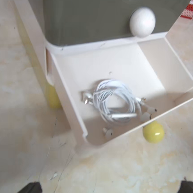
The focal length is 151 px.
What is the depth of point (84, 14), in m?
0.139
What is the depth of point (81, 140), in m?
0.147
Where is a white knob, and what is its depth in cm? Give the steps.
Location: (142, 22)
Opposite edges: (129, 22), (155, 22)
Size in the image = 155 − 129 = 26 px
Physical size ≈ 2.9 cm
Depth = focal length × physical size ÷ size in the image = 151 × 2.9 ÷ 26 = 16.8 cm
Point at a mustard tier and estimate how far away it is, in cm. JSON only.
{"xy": [53, 97], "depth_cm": 23.8}
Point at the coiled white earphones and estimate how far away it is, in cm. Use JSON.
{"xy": [112, 98], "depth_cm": 23.4}
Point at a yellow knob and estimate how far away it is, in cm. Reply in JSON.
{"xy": [153, 132], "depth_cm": 19.5}
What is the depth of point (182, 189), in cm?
9.1
